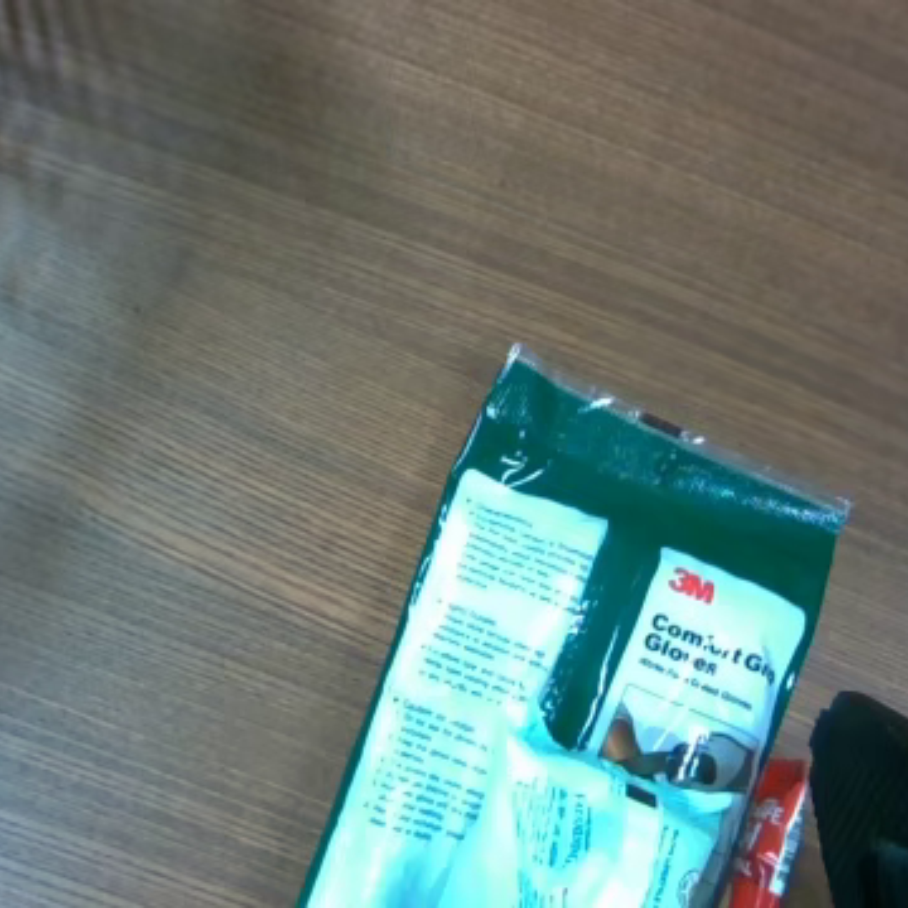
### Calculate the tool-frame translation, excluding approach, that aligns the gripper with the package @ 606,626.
7.1 cm right / 9.5 cm down

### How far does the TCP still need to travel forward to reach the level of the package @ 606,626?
14.5 cm

